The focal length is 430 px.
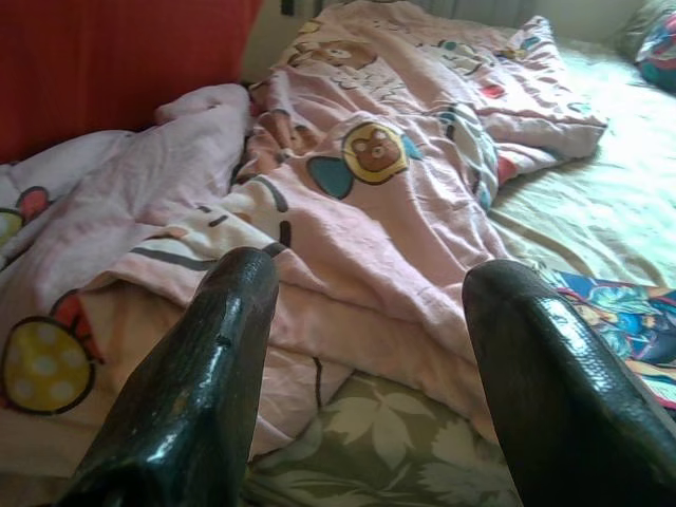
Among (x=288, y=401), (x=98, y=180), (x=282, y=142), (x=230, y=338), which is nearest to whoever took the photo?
(x=230, y=338)

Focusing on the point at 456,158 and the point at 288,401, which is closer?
the point at 288,401

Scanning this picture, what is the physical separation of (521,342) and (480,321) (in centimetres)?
2.2

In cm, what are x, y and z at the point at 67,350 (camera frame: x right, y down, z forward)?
(-19.3, 6.8, 30.3)

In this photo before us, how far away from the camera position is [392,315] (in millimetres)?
332

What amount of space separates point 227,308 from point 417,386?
0.29 meters

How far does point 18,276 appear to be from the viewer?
32.7cm

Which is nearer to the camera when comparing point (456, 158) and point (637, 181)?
point (456, 158)

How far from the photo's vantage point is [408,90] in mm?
775

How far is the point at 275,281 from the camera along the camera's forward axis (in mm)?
98

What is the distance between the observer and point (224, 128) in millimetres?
504

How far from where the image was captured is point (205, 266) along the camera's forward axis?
328mm

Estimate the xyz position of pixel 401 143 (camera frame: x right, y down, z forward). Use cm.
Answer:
(6.7, -11.8, 44.8)

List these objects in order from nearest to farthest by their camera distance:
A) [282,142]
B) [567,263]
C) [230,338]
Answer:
[230,338] → [567,263] → [282,142]

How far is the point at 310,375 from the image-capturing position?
321mm

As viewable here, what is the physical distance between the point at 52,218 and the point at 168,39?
0.25 meters

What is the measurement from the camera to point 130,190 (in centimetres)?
39.8

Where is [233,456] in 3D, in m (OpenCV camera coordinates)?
(-0.017, 0.032, 0.068)

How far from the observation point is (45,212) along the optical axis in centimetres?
36.8

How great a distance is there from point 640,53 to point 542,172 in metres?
0.77

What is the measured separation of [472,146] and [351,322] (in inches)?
11.36

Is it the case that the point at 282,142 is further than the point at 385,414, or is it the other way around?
the point at 282,142

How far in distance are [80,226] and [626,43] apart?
4.930 ft
